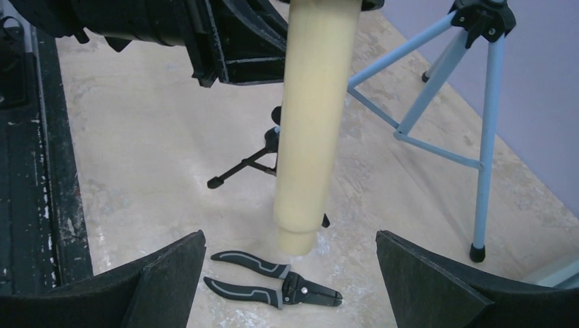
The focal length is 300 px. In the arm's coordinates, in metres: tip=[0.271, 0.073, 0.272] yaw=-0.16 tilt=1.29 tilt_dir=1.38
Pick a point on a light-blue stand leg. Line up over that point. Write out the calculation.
Light-blue stand leg: pixel (495, 47)
Where the gripper would land: (267, 307)
Offset right in the picture ≈ 0.216 m
Offset up in the picture ≈ 0.216 m
Picture right, in the arm's axes = (cos(yaw), sin(yaw)) = (cos(-0.16), sin(-0.16)) = (0.987, -0.159)
Picture up, in the arm's axes = (-sin(yaw), cos(yaw)) = (0.159, 0.987)
Move = offset right * picture right + offset up * picture up = 0.216 * (0.987, -0.159) + 0.216 * (0.159, 0.987) = (0.248, 0.179) m
New position = tip + move = (0.271, 0.073) + (0.248, 0.179) = (0.519, 0.252) m
Length of the move = sqrt(0.248^2 + 0.179^2) = 0.306 m
Lined up before the move (within 0.02 m)? 0.306 >= 0.02, so no
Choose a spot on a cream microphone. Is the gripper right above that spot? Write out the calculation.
Cream microphone: pixel (322, 22)
Where the gripper would land: (267, 307)
Offset right in the picture ≈ 0.008 m
Offset up in the picture ≈ 0.077 m
Picture right, in the arm's axes = (cos(yaw), sin(yaw)) = (cos(-0.16), sin(-0.16)) = (0.987, -0.159)
Picture up, in the arm's axes = (-sin(yaw), cos(yaw)) = (0.159, 0.987)
Move = offset right * picture right + offset up * picture up = 0.008 * (0.987, -0.159) + 0.077 * (0.159, 0.987) = (0.020, 0.075) m
New position = tip + move = (0.271, 0.073) + (0.020, 0.075) = (0.291, 0.148) m
Length of the move = sqrt(0.020^2 + 0.075^2) = 0.078 m
Lined up (within 0.02 m)? 0.078 >= 0.02, so no
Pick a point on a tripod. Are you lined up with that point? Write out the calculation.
Tripod: pixel (483, 16)
Where the gripper would land: (267, 307)
Offset right in the picture ≈ 0.194 m
Offset up in the picture ≈ 0.231 m
Picture right, in the arm's axes = (cos(yaw), sin(yaw)) = (cos(-0.16), sin(-0.16)) = (0.987, -0.159)
Picture up, in the arm's axes = (-sin(yaw), cos(yaw)) = (0.159, 0.987)
Move = offset right * picture right + offset up * picture up = 0.194 * (0.987, -0.159) + 0.231 * (0.159, 0.987) = (0.228, 0.197) m
New position = tip + move = (0.271, 0.073) + (0.228, 0.197) = (0.499, 0.270) m
Length of the move = sqrt(0.228^2 + 0.197^2) = 0.301 m
Lined up (within 0.02 m)? 0.301 >= 0.02, so no
